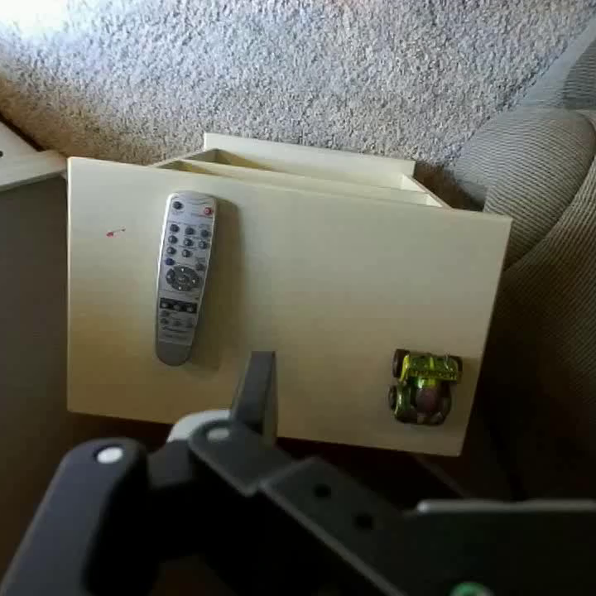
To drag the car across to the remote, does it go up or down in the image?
up
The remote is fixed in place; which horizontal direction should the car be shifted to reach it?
left
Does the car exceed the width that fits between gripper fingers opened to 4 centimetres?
yep
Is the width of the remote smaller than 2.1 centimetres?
nope
